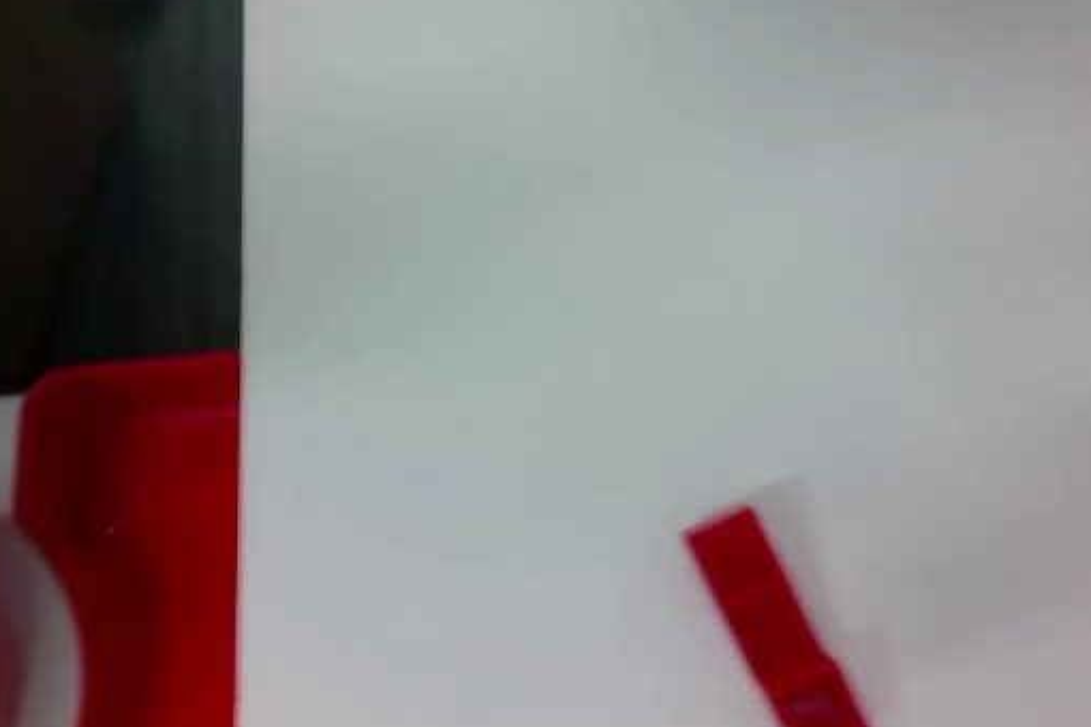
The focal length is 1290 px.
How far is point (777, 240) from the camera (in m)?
0.299
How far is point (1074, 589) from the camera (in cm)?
26.4
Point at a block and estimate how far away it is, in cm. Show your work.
Position in the image: (777, 638)
Opposite edges: (743, 653), (807, 619)
Apparent span = √((807 − 743)² + (653 − 619)²) = 72 px
Real span ≈ 1.5 cm
Depth = focal length × real span ÷ apparent span = 1290 × 1.5 ÷ 72 = 26.9 cm
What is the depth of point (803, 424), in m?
0.284
